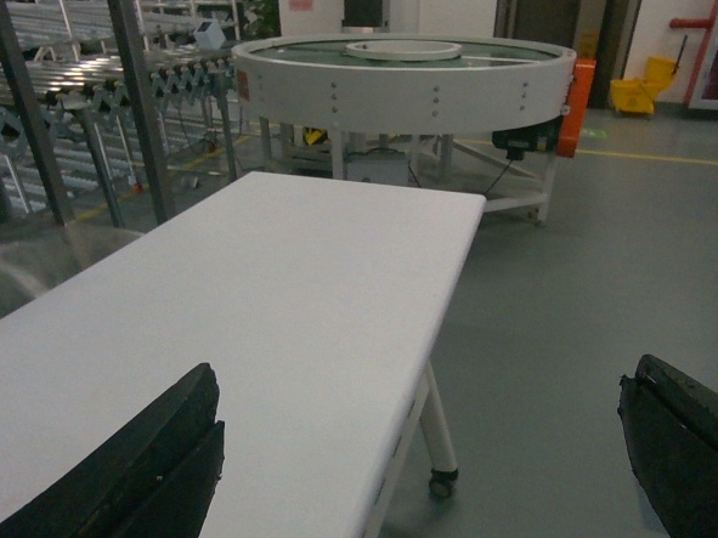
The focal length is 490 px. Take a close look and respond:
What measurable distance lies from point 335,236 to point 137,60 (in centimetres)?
73.2

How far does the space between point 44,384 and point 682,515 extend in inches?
21.94

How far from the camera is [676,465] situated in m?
0.082

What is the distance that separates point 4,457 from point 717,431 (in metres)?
0.507

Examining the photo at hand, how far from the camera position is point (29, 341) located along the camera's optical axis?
560 mm

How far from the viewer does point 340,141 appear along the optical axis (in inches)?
75.66

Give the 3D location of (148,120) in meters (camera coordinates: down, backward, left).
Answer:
(-0.356, -1.200, 0.503)

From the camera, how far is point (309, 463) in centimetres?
39.8

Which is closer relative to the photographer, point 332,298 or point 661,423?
point 661,423

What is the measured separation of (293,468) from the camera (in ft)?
1.296

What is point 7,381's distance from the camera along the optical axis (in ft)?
1.647

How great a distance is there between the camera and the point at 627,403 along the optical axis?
104 millimetres

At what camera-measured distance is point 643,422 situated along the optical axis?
0.092m

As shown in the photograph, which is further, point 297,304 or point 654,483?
point 297,304

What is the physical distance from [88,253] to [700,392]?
4.925 ft

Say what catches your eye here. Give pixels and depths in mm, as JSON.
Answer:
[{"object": "desk", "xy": [287, 298], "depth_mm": 629}]

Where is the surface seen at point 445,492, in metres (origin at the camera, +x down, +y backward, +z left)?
(0.544, -1.180, -0.209)

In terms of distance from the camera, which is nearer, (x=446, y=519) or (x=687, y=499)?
(x=687, y=499)
